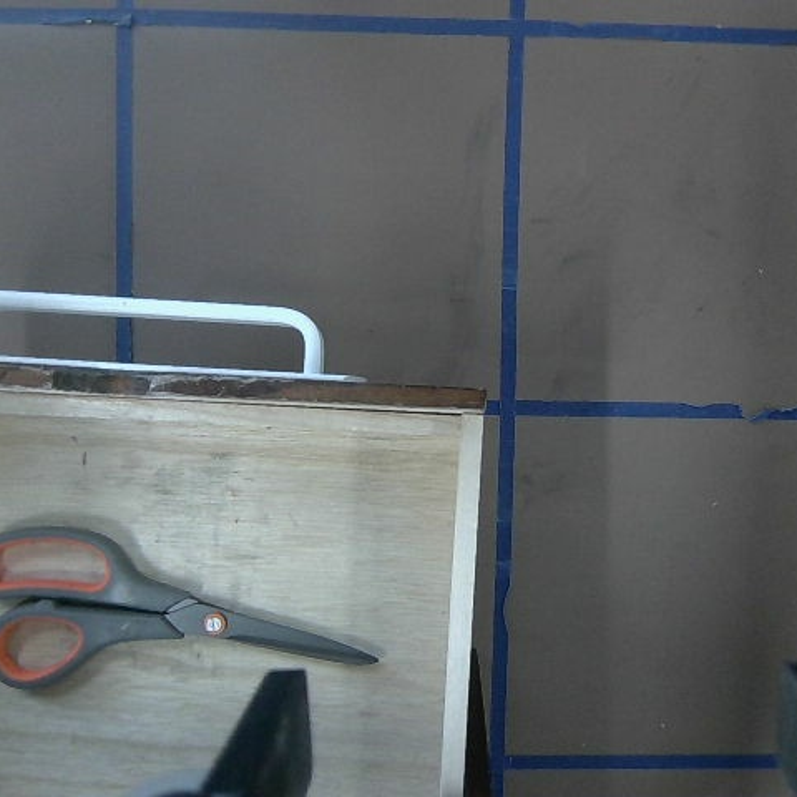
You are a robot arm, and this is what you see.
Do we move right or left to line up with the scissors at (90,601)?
left
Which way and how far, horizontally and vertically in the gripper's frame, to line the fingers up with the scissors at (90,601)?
left: 7.9 inches and down: 2.4 inches
